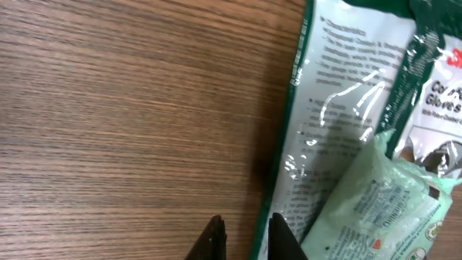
Q: If the wrist camera rolled 180 degrees about its lens axis, on which side of the package at (368, 242) would the packet at (443, 86) appear, left or right?
A: Left
Q: Which side of the packet at (443, 86), right or left, should a spoon go if it must sit between the packet at (443, 86) and the package at (368, 242) in the picture?
A: Left
